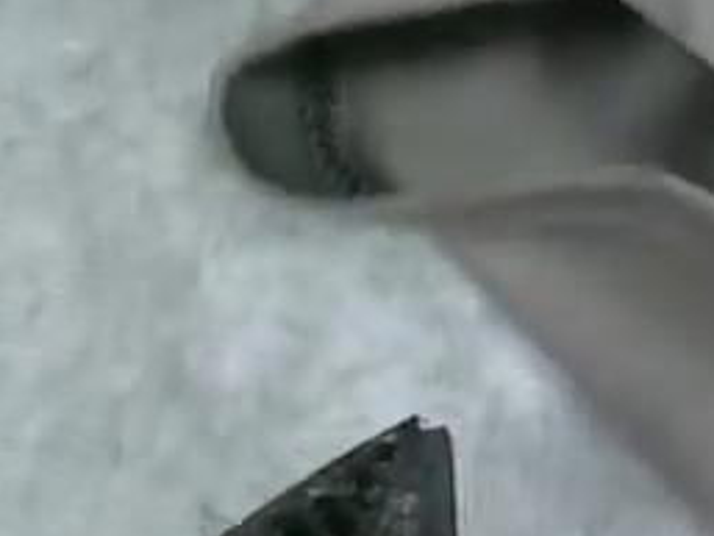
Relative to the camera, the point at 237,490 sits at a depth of 18 centimeters.
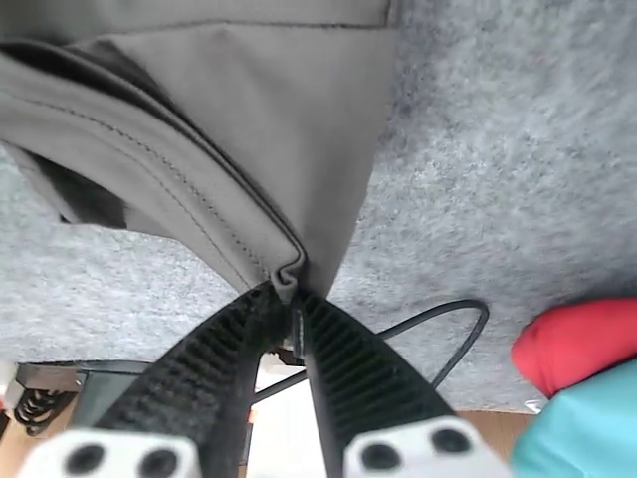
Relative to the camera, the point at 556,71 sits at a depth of 12 centimeters.
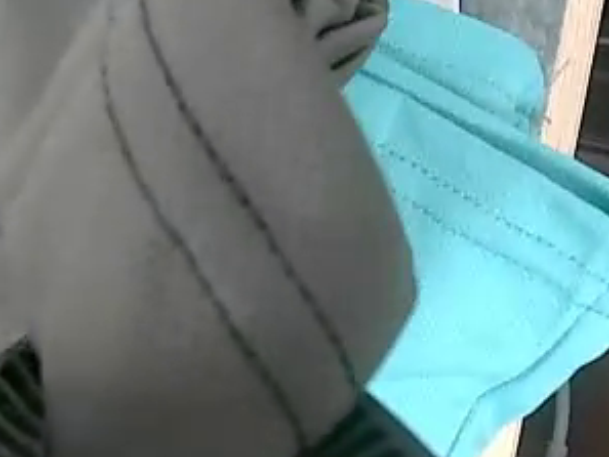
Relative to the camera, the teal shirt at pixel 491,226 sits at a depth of 23 centimeters.
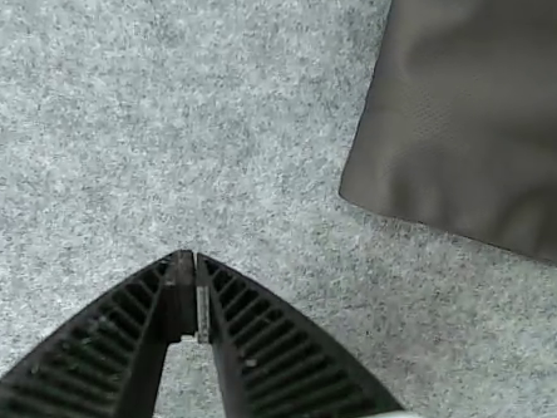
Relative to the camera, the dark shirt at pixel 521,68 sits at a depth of 21 centimeters.
